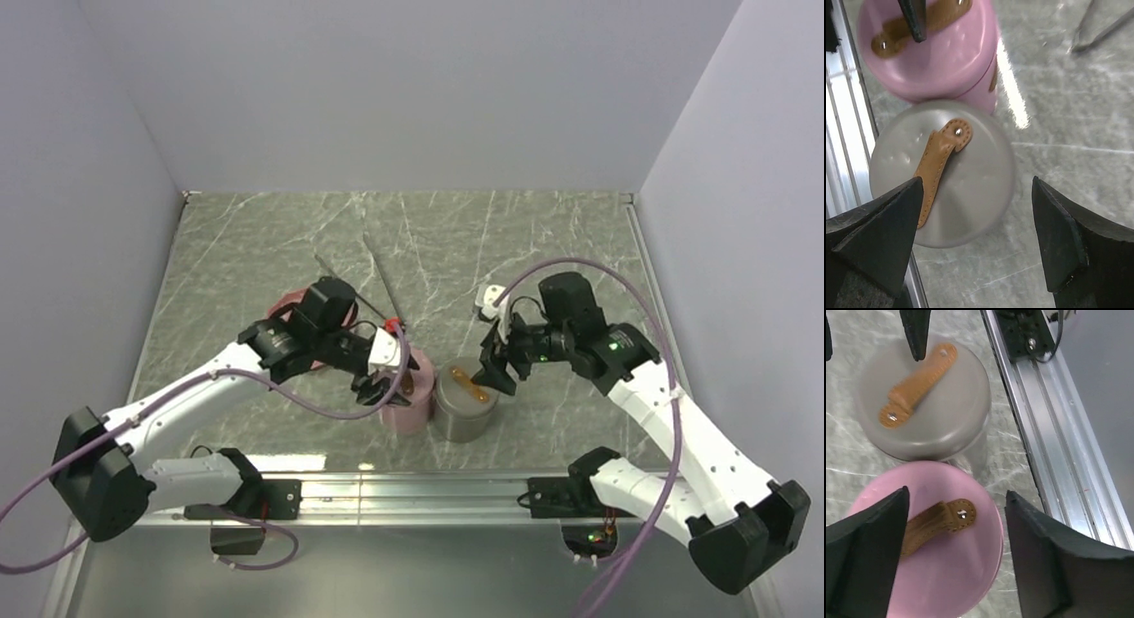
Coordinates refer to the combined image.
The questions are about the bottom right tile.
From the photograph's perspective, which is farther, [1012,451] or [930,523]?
[1012,451]

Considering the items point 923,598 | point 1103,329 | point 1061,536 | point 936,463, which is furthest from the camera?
point 1103,329

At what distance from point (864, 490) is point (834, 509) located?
202 mm

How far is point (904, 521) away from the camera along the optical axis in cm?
14.1

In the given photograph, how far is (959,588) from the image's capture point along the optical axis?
15.1 cm

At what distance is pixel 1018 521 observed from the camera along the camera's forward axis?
11.7 cm

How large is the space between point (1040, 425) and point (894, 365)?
0.220 meters

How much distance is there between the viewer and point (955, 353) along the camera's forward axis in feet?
0.638

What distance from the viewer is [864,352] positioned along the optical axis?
0.395 m

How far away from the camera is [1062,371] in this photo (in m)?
0.376

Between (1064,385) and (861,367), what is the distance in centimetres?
30.8

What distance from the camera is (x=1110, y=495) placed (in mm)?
325

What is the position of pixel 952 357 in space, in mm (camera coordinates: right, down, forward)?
(-21, -81, 193)

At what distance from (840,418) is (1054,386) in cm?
31.6

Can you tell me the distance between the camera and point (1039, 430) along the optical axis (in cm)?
35.1

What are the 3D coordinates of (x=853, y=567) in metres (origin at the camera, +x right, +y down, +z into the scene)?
(-0.040, 0.033, 0.078)

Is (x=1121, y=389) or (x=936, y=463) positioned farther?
(x=1121, y=389)
